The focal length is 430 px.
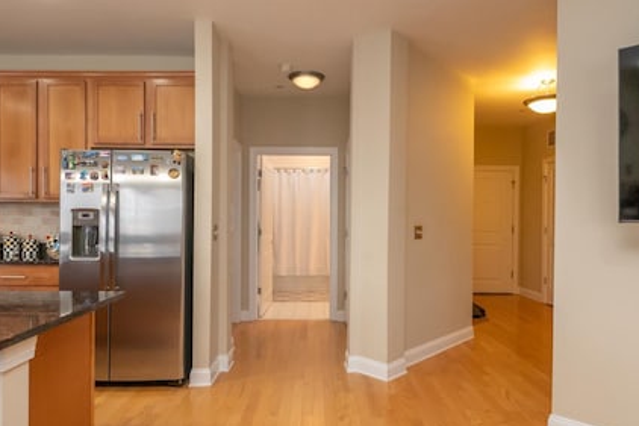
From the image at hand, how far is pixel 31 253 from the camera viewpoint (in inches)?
140

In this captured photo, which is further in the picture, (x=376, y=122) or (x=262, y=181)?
(x=262, y=181)

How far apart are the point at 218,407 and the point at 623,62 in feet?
9.84

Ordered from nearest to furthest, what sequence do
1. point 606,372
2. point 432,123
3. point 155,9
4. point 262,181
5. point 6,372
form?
point 6,372, point 606,372, point 155,9, point 432,123, point 262,181

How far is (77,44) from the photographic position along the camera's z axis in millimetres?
3728

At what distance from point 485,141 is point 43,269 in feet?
20.4

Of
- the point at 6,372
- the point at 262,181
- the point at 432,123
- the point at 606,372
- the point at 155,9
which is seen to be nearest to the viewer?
the point at 6,372

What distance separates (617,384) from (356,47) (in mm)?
2845

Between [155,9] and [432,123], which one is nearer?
[155,9]

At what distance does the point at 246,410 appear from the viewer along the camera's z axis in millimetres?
2710

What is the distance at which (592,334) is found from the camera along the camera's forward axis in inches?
90.0

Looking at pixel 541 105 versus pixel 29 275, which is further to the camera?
pixel 541 105

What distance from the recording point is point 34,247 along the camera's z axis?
11.7 feet

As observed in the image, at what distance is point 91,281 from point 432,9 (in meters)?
3.07

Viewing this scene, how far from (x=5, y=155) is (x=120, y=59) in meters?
1.26

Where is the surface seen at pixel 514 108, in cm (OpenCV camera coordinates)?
(253, -135, 560)

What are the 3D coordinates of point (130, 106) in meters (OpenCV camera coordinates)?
(-1.54, -0.86, 3.57)

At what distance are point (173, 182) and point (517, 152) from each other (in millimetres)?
5741

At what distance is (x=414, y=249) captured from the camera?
3.67 meters

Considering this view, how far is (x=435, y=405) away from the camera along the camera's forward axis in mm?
2790

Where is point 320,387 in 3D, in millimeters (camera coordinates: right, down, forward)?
(7, 1263, 3086)

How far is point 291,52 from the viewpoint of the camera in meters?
3.84

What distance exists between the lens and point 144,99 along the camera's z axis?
11.7ft
